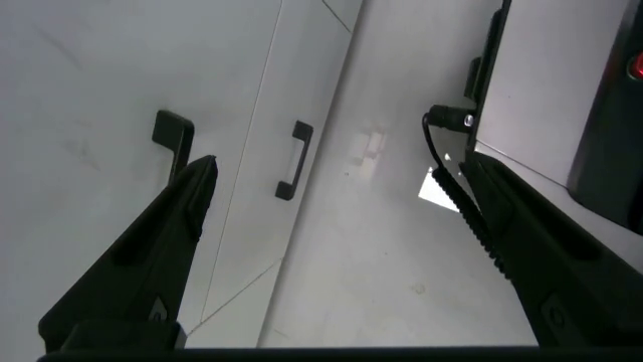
### Camera distance of point (255, 122)? Tell me briefly.
The camera is separated from point (255, 122) by 28.9 cm.

### I'm trying to figure out if point (234, 168) or point (76, 255) is closer to the camera. Which? Use a full sentence.
Of point (234, 168) and point (76, 255), the lower depth value goes to point (76, 255).

### From where this photo was taken, how far away is point (596, 152)? Tell me briefly.
The camera's distance to point (596, 152) comes out to 30.0 cm.

### what is distance of point (622, 94) to the camera
Tell me briefly.
The photo places point (622, 94) at a depth of 28.9 cm.

### I want to know how far point (359, 172) is from the camera. Tell me briefly.
In camera coordinates, point (359, 172) has a depth of 60.7 cm.

### Now find how far point (596, 152) is from point (279, 55). Use a full sentence.
The segment joining point (279, 55) and point (596, 152) has a length of 30.5 cm.

### Compute the depth of point (279, 55) in camera coordinates. Tell me briefly.
By my estimate, point (279, 55) is 28.4 cm from the camera.

### Find the real distance, not the image one, between point (234, 168) and point (76, 255). Tell me briefly.
The estimated distance from point (76, 255) to point (234, 168) is 13.5 cm.

